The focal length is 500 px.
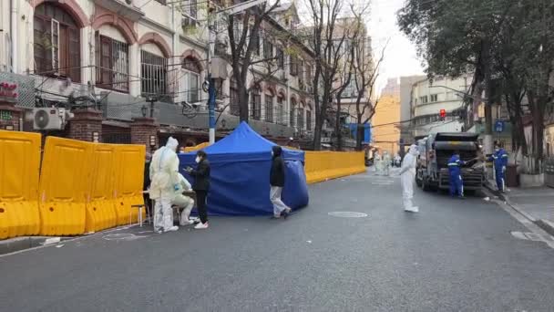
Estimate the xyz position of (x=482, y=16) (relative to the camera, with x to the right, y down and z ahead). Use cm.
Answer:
(733, -496, 1802)

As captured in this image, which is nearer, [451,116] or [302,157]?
[302,157]

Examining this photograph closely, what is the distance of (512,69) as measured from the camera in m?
19.2

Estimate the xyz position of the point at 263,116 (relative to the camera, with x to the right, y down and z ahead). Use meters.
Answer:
(-0.92, -2.77, 35.31)

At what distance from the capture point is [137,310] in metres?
4.89

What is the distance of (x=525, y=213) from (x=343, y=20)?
23.6 m

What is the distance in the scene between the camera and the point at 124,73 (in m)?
19.9

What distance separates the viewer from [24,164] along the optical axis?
8320mm

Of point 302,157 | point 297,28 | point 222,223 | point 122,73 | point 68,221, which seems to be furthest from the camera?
point 297,28

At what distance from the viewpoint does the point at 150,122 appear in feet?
59.0

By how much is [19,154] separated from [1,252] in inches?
62.3

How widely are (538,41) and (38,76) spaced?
16119 millimetres

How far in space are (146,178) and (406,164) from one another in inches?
259

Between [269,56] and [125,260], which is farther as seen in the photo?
[269,56]

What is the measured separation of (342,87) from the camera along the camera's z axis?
35844 millimetres

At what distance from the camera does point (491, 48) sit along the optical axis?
21.7 meters

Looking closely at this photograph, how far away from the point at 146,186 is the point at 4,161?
13.2 feet

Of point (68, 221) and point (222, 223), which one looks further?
point (222, 223)

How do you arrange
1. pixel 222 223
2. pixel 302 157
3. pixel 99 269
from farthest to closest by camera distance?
pixel 302 157 → pixel 222 223 → pixel 99 269

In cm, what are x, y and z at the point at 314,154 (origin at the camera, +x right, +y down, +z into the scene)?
(193, -7, 2573)

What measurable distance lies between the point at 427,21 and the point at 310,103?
25422 mm

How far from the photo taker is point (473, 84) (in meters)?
39.5

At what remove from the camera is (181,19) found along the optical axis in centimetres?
2361
